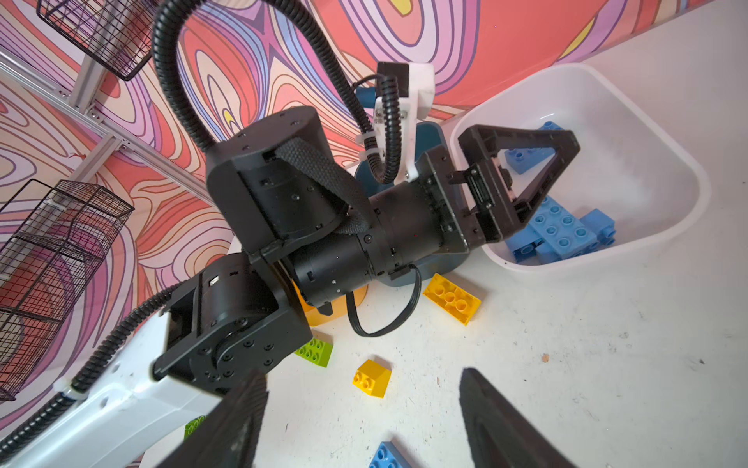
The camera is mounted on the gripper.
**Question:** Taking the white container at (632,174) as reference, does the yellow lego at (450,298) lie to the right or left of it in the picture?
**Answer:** Left.

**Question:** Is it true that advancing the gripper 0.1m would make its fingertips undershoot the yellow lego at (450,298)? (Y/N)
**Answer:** Y.

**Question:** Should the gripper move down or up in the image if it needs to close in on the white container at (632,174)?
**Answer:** Up.

